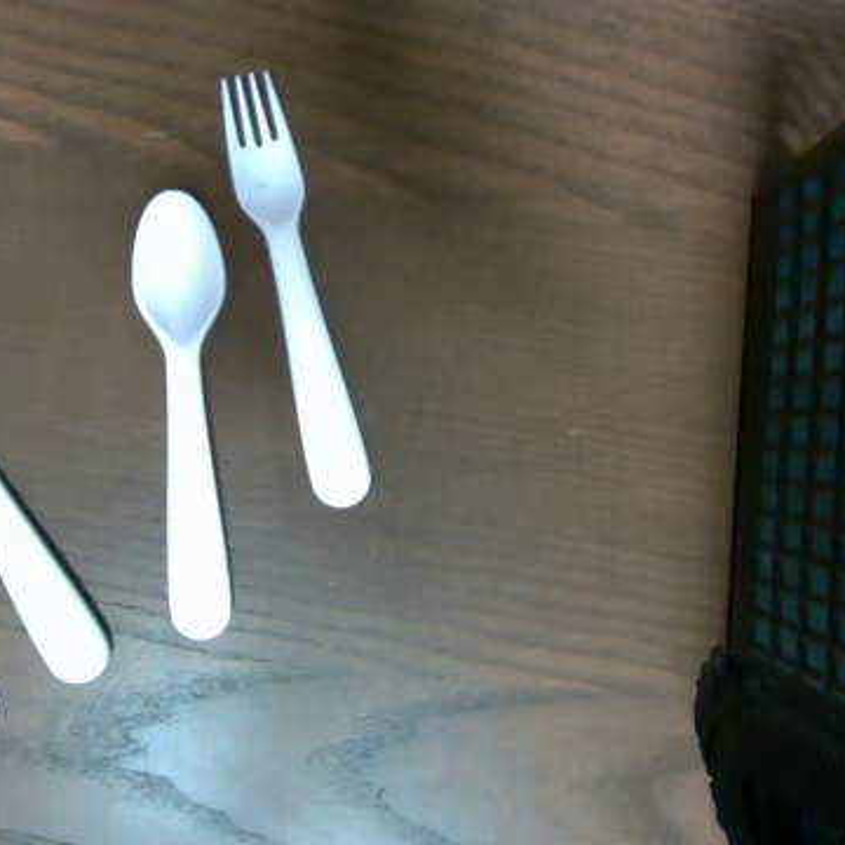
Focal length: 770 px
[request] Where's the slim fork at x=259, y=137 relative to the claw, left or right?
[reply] Left
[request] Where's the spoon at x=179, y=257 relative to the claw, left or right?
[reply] Left
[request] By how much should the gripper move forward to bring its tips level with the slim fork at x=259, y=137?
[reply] 23 centimeters
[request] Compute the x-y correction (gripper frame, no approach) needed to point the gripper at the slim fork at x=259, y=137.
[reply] 3 centimeters left / 4 centimeters up
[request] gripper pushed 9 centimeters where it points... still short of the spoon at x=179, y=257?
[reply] Yes
